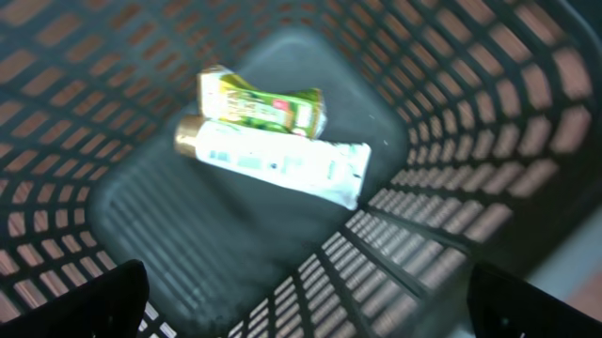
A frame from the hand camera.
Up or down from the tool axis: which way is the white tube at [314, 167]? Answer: Down
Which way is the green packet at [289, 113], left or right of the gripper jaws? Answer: Left
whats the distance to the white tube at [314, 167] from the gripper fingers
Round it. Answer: About 10 inches
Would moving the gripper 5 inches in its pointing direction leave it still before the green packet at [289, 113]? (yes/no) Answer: Yes
